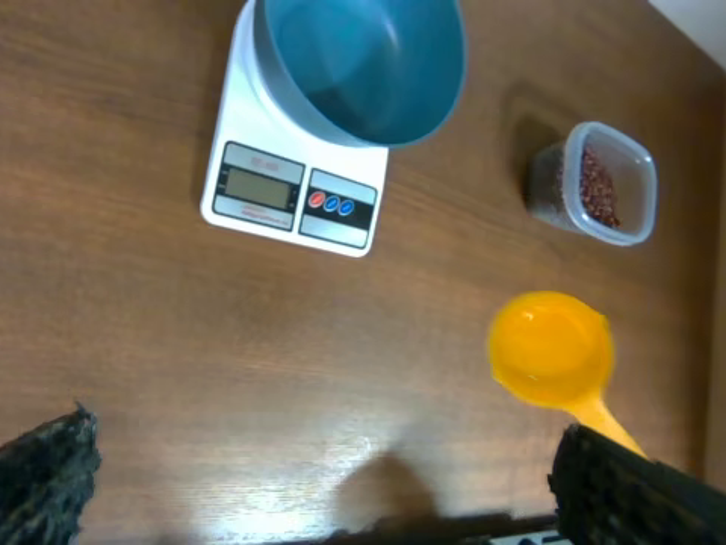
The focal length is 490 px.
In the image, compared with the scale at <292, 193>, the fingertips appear lower.
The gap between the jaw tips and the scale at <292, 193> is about 32 centimetres.
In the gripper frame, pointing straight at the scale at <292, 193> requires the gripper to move down.
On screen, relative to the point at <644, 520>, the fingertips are higher.
